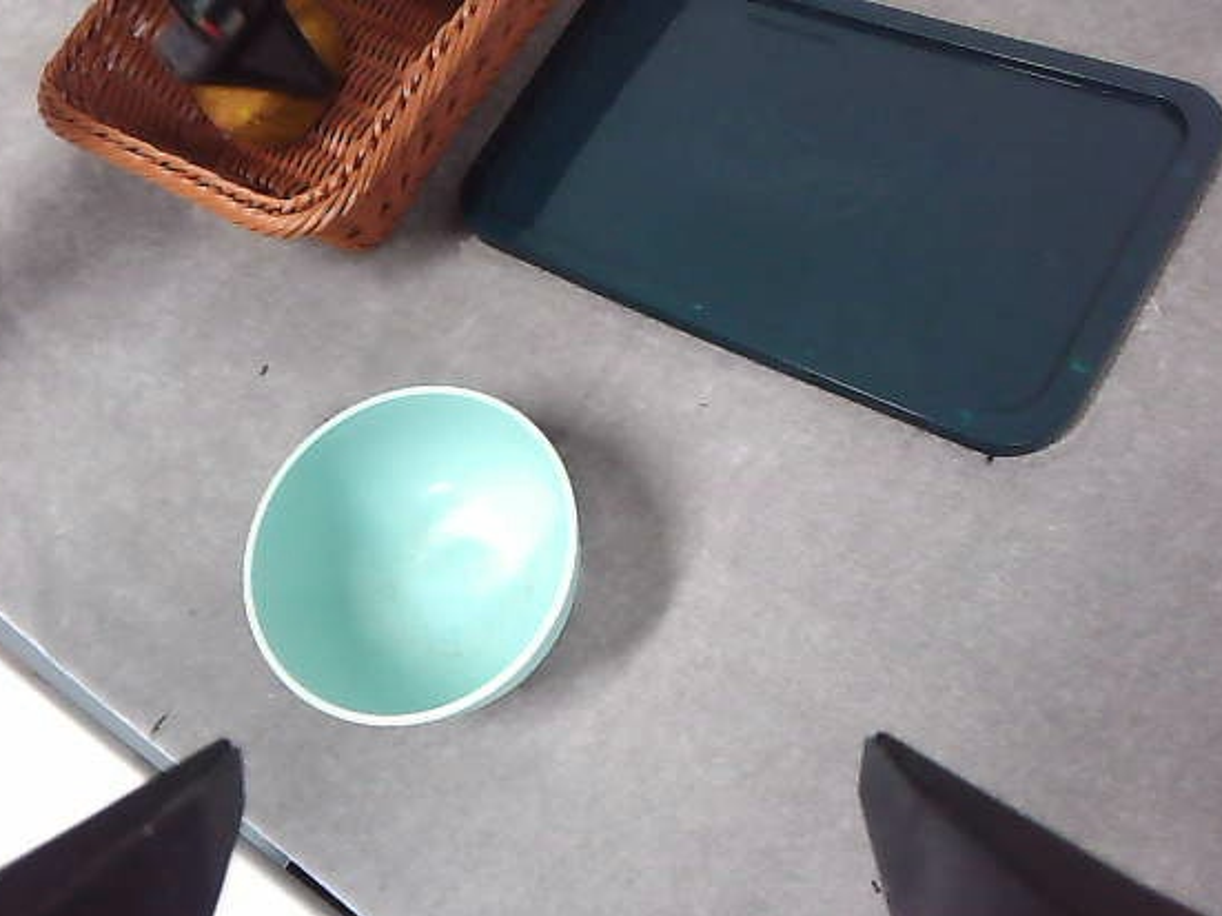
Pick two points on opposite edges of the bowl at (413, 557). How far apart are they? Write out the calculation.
True size: about 12.3 cm
Edges: (411, 389), (411, 724)
Size in pixels = 724 - 389 = 335 px
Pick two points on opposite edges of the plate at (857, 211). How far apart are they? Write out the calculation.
True size: about 27.3 cm
Edges: (552, 50), (1147, 293)
Size in pixels = sqrt((1147 - 552)^2 + (293 - 50)^2) = 643 px
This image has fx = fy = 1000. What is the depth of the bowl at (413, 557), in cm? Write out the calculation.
Distance from the camera = focal length * true size / size in pixels = 1000 * 12.3 / 335 = 36.7 cm
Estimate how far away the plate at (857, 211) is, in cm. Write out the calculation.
Distance from the camera = focal length * true size / size in pixels = 1000 * 27.3 / 643 = 42.5 cm
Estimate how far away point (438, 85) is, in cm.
39.8
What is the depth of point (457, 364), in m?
0.424
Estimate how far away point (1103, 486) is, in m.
0.338
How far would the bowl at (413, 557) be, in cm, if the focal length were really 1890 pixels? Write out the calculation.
Distance from the camera = focal length * true size / size in pixels = 1890 * 12.3 / 335 = 69.4 cm
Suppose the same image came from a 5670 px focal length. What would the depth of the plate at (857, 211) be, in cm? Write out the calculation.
Distance from the camera = focal length * true size / size in pixels = 5670 * 27.3 / 643 = 240.7 cm
